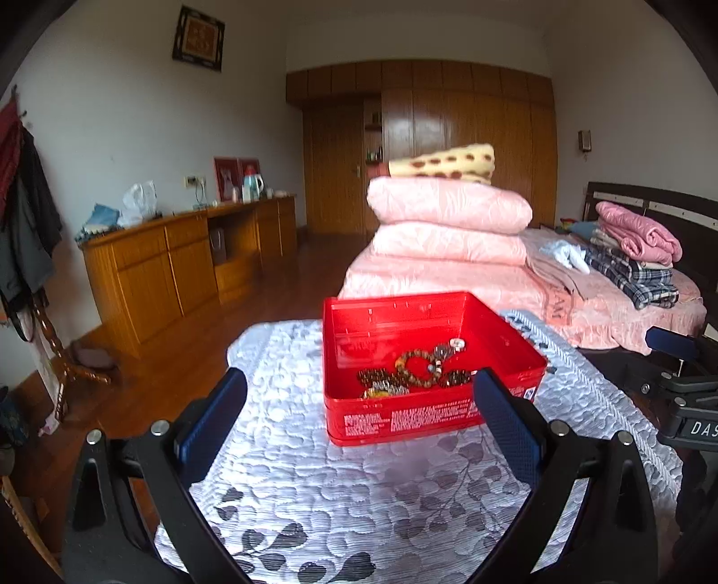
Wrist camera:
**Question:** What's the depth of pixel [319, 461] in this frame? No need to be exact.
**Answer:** It's roughly 0.23 metres from the lens.

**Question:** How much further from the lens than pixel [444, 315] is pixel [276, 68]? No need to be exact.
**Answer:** I'd say 2.16 metres.

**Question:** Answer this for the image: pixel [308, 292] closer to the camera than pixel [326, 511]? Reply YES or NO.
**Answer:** NO.

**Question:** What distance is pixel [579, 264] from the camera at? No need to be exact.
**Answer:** Depth: 0.92 metres.

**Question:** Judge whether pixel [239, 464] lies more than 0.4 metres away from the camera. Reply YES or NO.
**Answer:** NO.

